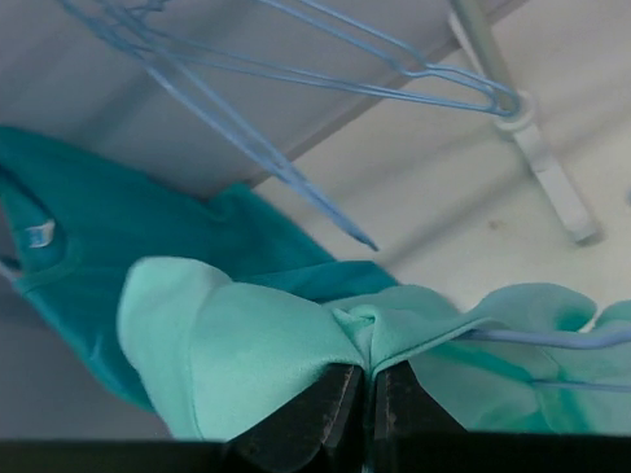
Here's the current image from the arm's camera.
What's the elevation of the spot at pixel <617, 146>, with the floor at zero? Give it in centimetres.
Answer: 0.0 cm
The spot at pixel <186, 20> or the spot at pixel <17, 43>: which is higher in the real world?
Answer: the spot at pixel <17, 43>
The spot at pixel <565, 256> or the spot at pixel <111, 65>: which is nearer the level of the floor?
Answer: the spot at pixel <565, 256>
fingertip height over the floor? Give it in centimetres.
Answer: 45.2 cm
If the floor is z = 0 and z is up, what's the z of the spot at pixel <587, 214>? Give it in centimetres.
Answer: 1.9 cm
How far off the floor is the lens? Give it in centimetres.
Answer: 58.8 cm
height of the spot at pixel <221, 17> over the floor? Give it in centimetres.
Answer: 22.4 cm
